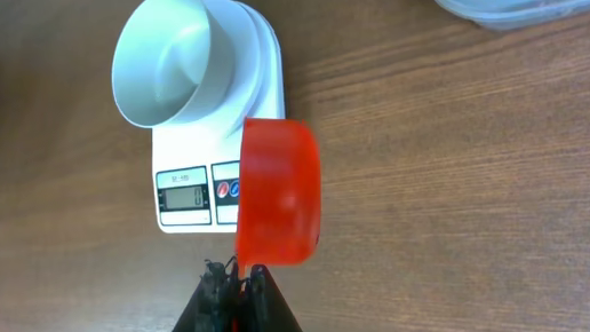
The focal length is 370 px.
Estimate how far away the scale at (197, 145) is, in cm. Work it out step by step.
True size ≈ 22.2 cm
Opposite edges: (176, 232), (260, 14)
Size in the image = √((260 - 176)² + (232 - 14)²) = 234 px
Distance from the camera = focal length × true size / size in the image = 370 × 22.2 / 234 = 35.1 cm
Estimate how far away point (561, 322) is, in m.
0.211
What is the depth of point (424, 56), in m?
0.272
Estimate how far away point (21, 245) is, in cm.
56.9
